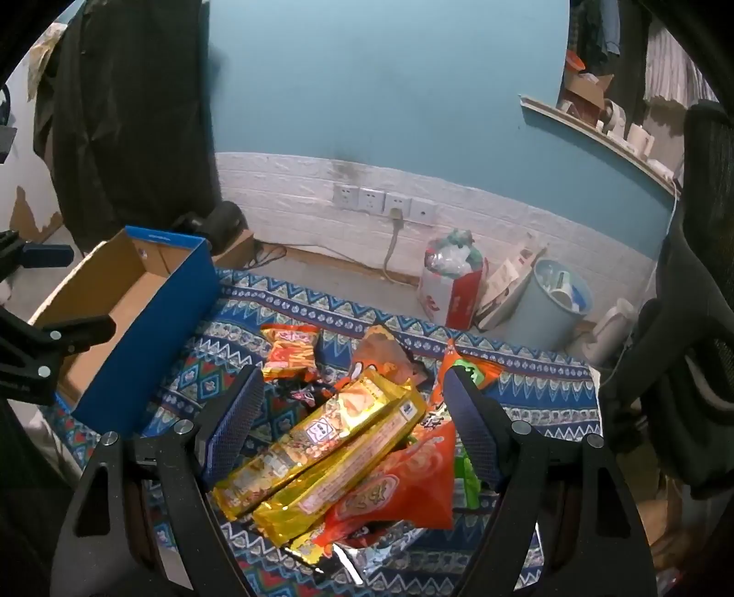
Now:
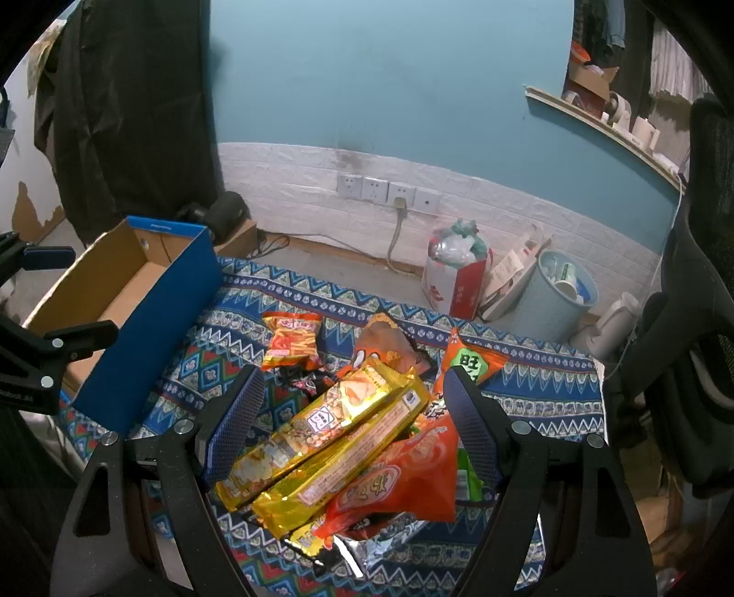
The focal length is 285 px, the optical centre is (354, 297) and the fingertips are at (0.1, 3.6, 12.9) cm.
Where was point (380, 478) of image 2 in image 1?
[378, 487]
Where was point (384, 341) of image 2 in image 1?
[381, 353]
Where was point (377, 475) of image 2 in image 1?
[375, 485]
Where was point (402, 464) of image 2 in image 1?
[400, 473]
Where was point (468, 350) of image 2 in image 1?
[464, 361]
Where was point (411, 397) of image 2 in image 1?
[408, 408]
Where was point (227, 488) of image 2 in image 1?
[227, 497]
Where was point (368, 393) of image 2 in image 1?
[366, 405]
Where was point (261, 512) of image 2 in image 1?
[261, 521]
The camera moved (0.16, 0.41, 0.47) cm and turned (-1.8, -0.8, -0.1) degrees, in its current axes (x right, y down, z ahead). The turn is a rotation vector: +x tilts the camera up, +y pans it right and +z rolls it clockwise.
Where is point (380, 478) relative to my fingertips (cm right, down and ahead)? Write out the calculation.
Match in image 1: (378, 487)
Lens distortion: too large to triangulate
Depth ≈ 18.4 cm
Right of the camera ≈ 2.0 cm
Down from the camera ≈ 13.8 cm
Offset = (right, down, depth) - fingertips = (2.0, 13.8, 18.4) - (0.1, 3.6, 12.9) = (1.9, 10.2, 5.5) cm
Is that point where the fingertips would close? no
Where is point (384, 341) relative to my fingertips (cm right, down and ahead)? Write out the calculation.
Match in image 1: (381, 353)
Lens distortion: small
With the camera's turn undone = (381, 353) rotated by (1.8, 0.8, 0.1) degrees = (385, 344)
Parallax in y = 344 - 341 = 3 px, too small to triangulate
Depth ≈ 30.8 cm
Right of the camera = (x - centre x) * depth / focal length = (384 - 354) * 30.8 / 285 = 3.2 cm
Down from the camera = (y - centre y) * depth / focal length = (341 - 297) * 30.8 / 285 = 4.8 cm
Offset = (right, down, depth) - fingertips = (3.2, 4.8, 30.8) - (0.1, 3.6, 12.9) = (3.1, 1.2, 17.9) cm
Is that point where the fingertips would close? no
